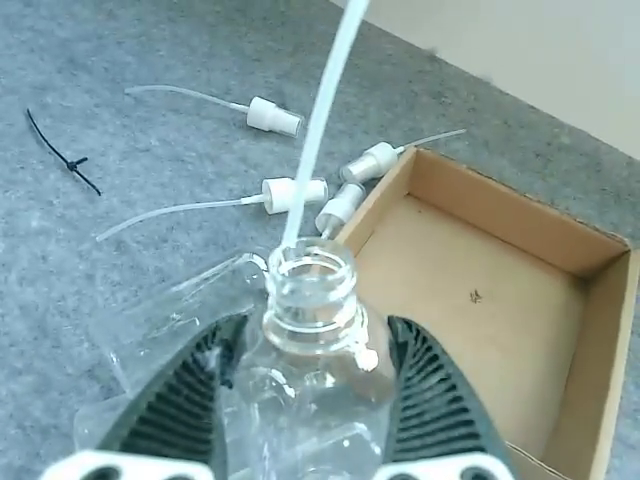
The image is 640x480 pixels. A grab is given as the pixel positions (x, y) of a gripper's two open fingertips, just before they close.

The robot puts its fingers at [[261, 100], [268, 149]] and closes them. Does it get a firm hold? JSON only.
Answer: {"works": true}

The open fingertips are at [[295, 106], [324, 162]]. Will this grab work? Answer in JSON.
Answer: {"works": false, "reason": "slips"}

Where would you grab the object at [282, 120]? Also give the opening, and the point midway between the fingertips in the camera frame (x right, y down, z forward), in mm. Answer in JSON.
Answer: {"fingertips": [[228, 119], [318, 138]], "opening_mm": 71, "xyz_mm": [-44, -87, 351]}

